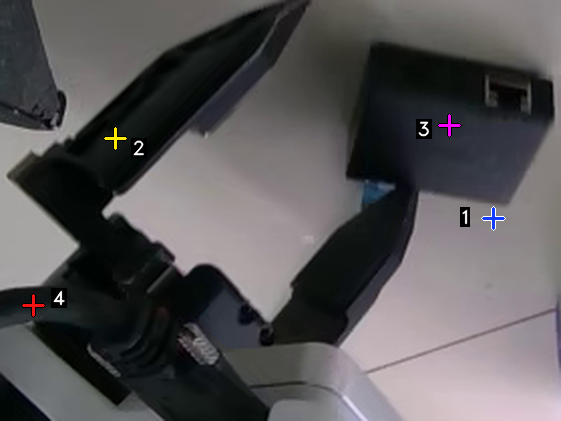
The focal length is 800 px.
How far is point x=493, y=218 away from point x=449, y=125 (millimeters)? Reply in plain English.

I get 64 millimeters.

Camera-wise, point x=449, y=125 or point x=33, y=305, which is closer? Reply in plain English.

Closer: point x=33, y=305

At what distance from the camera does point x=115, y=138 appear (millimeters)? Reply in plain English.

Estimated at 187 millimeters.

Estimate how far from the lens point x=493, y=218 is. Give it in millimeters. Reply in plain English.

About 271 millimeters.

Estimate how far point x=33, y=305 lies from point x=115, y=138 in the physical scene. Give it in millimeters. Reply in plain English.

roughly 63 millimeters

